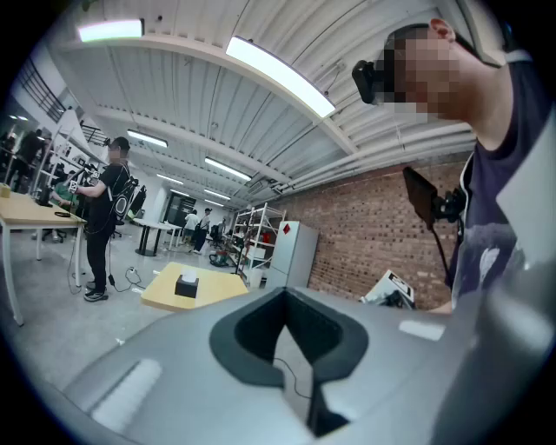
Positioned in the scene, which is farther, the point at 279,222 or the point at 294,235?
the point at 279,222

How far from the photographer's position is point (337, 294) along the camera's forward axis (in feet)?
5.602

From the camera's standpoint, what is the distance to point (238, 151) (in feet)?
8.867

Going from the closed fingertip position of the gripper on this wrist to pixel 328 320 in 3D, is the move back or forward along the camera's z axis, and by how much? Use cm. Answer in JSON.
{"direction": "back", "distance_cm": 4.4}

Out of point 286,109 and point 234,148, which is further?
point 234,148

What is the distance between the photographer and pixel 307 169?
2.926m

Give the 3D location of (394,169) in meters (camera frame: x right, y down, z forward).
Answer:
(1.610, -0.753, 1.450)

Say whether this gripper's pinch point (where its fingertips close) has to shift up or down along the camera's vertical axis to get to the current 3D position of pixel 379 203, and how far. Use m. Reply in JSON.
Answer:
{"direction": "up", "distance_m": 0.316}

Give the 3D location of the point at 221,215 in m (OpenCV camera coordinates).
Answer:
(-2.878, -0.361, 5.957)

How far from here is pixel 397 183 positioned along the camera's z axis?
139.0 cm

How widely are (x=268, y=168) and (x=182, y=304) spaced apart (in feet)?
10.326

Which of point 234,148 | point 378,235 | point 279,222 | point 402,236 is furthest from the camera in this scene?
point 279,222

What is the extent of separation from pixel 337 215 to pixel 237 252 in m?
3.830

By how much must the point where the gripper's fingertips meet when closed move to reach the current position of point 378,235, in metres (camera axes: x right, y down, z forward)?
(1.253, 0.122, 1.375)

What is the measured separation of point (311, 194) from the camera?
2871 millimetres

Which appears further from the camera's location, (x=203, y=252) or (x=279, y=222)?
(x=203, y=252)

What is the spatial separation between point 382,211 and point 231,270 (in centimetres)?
367.7

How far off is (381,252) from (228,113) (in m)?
3.055

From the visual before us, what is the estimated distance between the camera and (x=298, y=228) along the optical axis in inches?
79.02

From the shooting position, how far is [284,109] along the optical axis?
1.507m

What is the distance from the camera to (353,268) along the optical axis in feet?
5.413

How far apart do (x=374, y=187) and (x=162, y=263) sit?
432.7 cm

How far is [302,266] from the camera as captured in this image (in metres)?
2.085

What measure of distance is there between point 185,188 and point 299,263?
597.0 centimetres

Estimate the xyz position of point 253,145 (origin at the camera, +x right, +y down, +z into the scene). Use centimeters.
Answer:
(-59.4, -160.1, 245.5)

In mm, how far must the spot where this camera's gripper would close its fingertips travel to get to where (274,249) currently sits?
2240

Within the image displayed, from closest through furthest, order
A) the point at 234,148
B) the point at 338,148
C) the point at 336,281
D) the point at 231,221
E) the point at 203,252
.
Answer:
the point at 336,281 → the point at 338,148 → the point at 234,148 → the point at 203,252 → the point at 231,221
